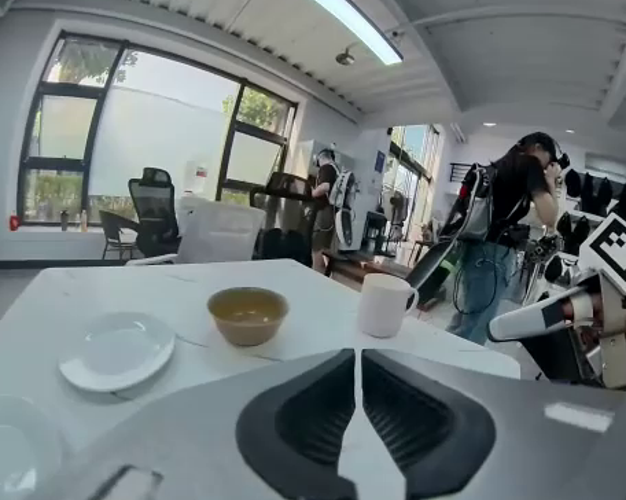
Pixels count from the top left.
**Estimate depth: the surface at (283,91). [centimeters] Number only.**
269.0

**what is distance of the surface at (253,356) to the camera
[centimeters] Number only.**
25.6

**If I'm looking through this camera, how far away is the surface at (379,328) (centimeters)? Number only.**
31.8

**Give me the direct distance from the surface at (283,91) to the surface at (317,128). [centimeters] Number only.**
78.4

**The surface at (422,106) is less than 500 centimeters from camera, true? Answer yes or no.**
yes

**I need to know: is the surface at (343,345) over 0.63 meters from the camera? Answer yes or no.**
no

